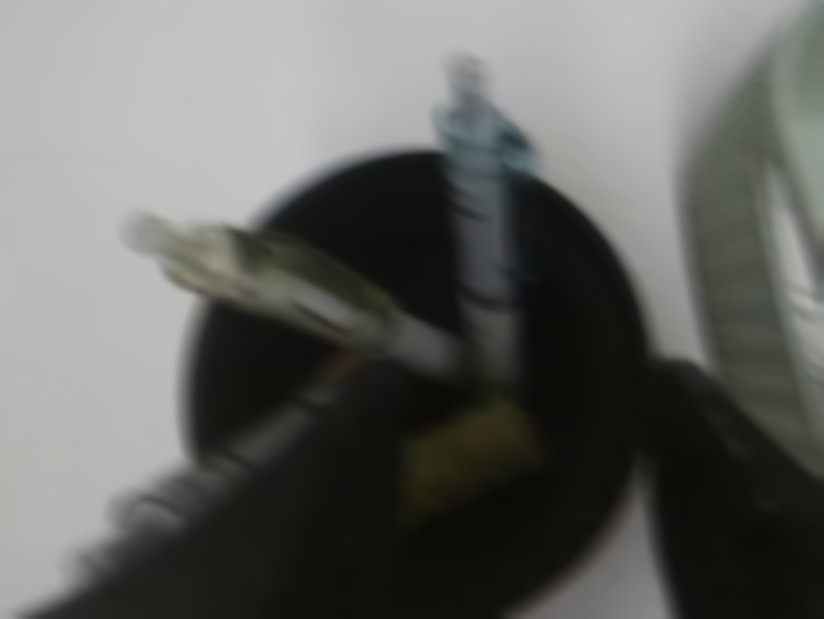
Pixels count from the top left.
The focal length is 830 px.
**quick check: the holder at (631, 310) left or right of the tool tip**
Right.

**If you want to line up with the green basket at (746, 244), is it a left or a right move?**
Right.

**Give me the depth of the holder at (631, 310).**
159 mm.

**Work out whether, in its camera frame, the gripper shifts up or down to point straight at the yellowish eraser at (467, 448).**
Down.

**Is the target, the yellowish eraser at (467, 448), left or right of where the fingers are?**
Left.

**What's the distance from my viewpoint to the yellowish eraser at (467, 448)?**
187 mm.

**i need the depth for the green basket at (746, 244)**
207 mm.

